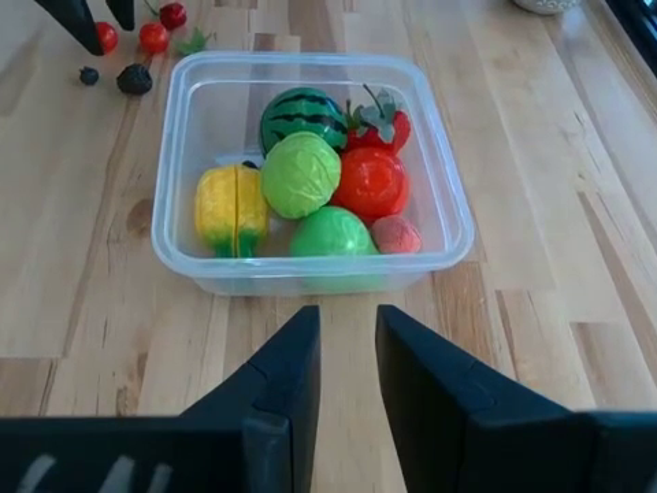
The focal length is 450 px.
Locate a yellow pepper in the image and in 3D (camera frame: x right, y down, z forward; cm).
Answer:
[230,203], at (-5.9, -2.6, 26.6)

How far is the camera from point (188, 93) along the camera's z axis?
11.54 inches

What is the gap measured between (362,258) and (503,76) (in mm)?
324

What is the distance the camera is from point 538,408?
0.198 ft

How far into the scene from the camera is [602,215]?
36.4 centimetres

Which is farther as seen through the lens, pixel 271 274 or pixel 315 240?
pixel 315 240

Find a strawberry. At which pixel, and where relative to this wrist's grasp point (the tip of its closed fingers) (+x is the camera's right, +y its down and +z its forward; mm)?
[379,129], offset (29, -98, 195)

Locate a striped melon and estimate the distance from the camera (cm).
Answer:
(303, 117), 29.3 cm

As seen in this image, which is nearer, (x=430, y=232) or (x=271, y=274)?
(x=271, y=274)

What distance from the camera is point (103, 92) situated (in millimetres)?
365

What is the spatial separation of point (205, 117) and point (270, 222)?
9.8cm

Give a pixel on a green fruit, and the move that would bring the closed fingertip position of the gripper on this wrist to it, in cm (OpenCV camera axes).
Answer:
(331, 234), offset (-0.4, -2.6, 14.4)

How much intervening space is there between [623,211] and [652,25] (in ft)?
0.949

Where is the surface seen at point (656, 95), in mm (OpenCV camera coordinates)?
(332, -153, 465)

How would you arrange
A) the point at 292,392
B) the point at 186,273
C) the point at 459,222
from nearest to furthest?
the point at 292,392 → the point at 186,273 → the point at 459,222

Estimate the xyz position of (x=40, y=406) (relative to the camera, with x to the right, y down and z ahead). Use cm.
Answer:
(-15.6, 8.6, 23.2)

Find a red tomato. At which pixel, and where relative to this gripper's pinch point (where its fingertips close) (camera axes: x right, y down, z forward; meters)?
[368, 181], offset (0.020, -0.061, 0.179)

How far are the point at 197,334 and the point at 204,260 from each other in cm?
6.2

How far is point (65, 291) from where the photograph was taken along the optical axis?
268 millimetres

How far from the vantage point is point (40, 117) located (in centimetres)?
34.1

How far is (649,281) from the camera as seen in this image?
1.097ft

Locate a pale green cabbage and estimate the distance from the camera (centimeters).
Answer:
(303,174), 25.5 centimeters

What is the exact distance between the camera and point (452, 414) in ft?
0.205
